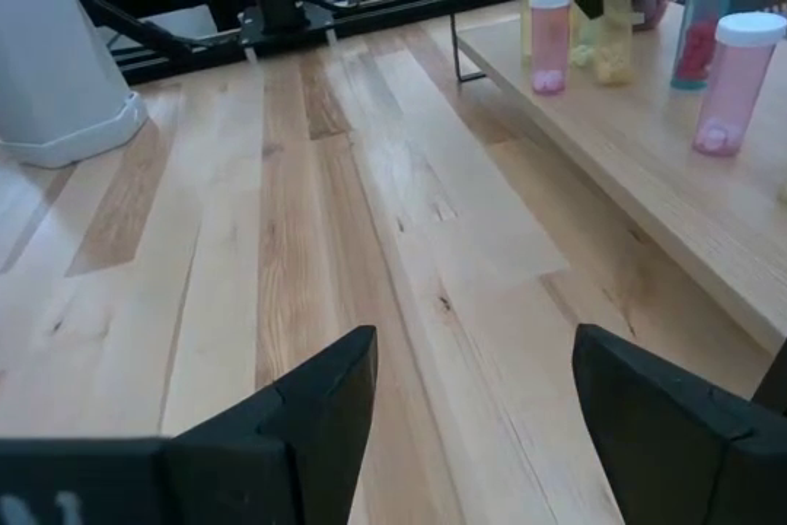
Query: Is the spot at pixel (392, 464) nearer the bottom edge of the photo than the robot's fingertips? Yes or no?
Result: Yes
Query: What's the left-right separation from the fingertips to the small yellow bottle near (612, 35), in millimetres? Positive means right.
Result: 105
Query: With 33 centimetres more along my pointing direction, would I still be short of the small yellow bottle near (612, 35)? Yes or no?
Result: No
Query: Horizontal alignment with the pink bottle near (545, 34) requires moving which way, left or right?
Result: right
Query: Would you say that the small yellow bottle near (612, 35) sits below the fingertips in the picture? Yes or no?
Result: No
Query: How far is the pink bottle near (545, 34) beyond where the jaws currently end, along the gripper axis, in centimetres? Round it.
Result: 23
